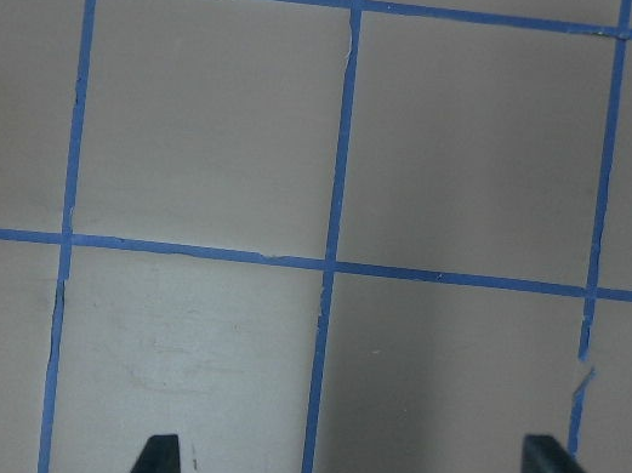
Q: What is the depth value of the point at x=582, y=96, in centimeters? A rough figure will do. Write numbers in words.
A: Fifty-two centimetres
Q: Camera distance of the point at x=596, y=279, in centimeters? A rough figure will do. Write numbers in words.
A: Fifty-two centimetres
Q: Could you estimate how far the point at x=459, y=136 is from the camera, in centimeters? A rough figure will do. Write numbers in words.
A: Fifty-two centimetres
Q: Find the distance between the point at x=618, y=382 and the camera. Measure in centimeters. A rough figure will do. Write numbers in words.
A: Fifty-two centimetres
Q: Range to the point at x=110, y=70, in centimeters? A rough figure will do. Write numbers in words.
A: Fifty-one centimetres
